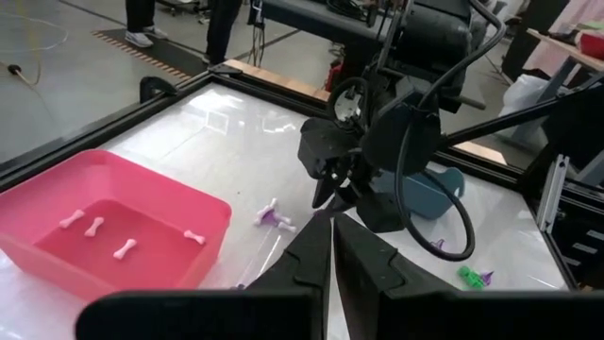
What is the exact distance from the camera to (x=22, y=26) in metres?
2.608

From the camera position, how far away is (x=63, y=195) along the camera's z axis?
32.3cm

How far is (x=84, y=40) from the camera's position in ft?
8.889

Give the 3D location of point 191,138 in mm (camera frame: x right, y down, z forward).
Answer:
(-191, -58, 513)

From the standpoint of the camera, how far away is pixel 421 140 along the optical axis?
0.254m

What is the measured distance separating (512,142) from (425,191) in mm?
3202

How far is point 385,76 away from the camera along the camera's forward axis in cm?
29.4

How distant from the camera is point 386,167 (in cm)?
27.0

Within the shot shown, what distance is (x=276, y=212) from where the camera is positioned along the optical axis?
0.419 meters

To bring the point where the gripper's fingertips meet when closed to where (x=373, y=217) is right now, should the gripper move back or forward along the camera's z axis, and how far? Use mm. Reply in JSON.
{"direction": "forward", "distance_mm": 210}

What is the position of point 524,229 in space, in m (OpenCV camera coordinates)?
(0.390, 0.101, 0.538)

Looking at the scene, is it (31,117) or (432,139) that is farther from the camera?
(31,117)

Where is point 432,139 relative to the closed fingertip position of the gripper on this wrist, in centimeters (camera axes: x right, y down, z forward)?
(9.6, -4.7, 14.4)

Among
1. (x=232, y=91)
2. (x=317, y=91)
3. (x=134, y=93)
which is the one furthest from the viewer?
(x=134, y=93)

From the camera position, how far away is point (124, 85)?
2.274 m

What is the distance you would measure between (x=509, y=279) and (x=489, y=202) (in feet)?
0.602

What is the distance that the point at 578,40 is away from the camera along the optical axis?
94.52 inches

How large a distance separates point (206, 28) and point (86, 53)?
154.9 centimetres

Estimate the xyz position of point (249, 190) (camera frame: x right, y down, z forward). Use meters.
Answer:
(-0.081, 0.025, 0.448)

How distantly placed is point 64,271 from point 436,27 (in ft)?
1.246

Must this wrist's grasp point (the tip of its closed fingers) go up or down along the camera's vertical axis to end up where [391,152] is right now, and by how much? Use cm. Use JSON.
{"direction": "up", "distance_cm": 3.7}

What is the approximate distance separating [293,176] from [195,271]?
25.1cm

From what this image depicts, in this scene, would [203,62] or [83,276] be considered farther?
[203,62]

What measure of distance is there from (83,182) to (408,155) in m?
0.350

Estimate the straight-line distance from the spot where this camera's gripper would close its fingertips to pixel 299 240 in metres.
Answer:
0.031

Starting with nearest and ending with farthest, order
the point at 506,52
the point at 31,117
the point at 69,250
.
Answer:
the point at 69,250
the point at 31,117
the point at 506,52

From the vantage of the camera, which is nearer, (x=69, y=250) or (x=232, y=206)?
(x=69, y=250)
